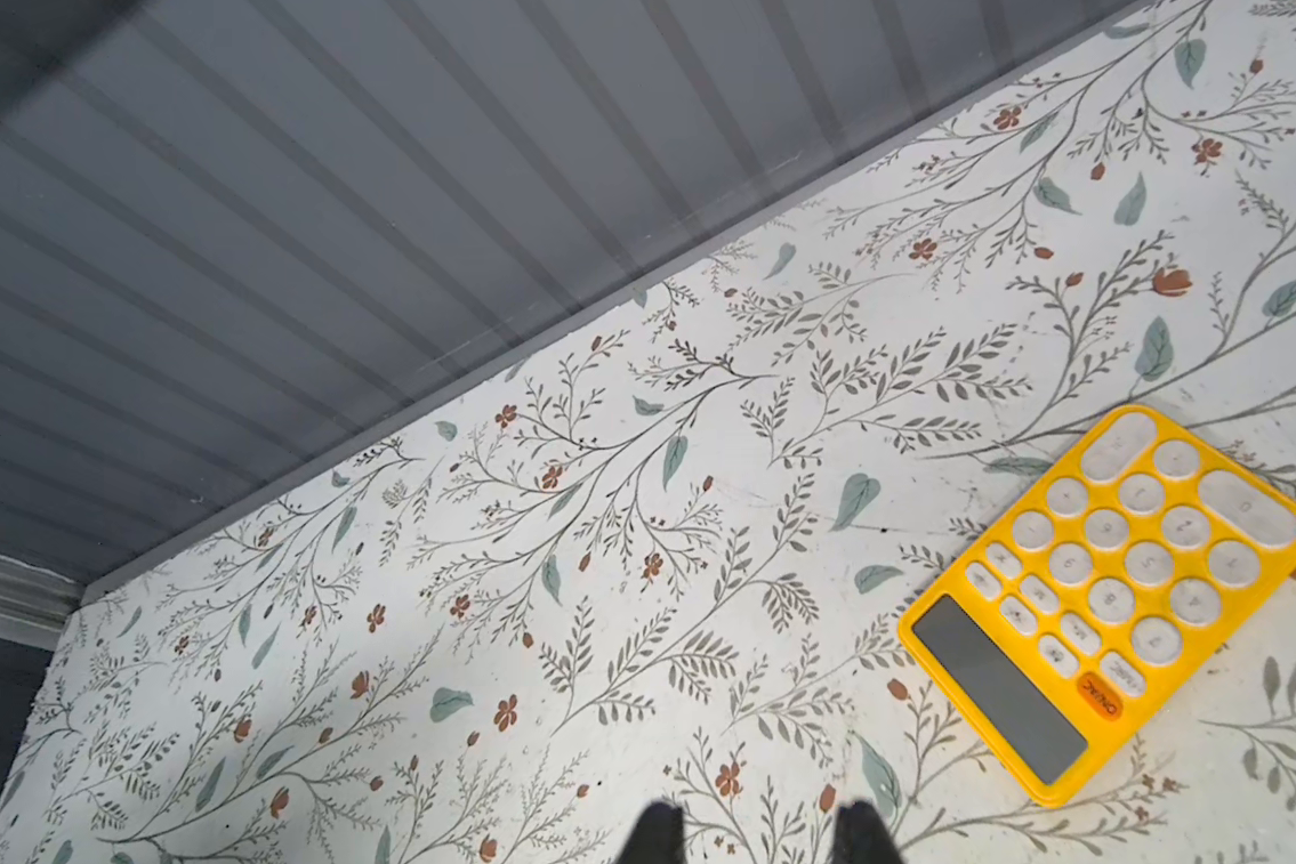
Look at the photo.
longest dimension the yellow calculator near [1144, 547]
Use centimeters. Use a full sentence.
The longest side of the yellow calculator near [1144, 547] is approximately 13.9 centimeters.
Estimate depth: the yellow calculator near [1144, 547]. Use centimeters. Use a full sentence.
Relative to the camera, the yellow calculator near [1144, 547] sits at a depth of 29.4 centimeters.
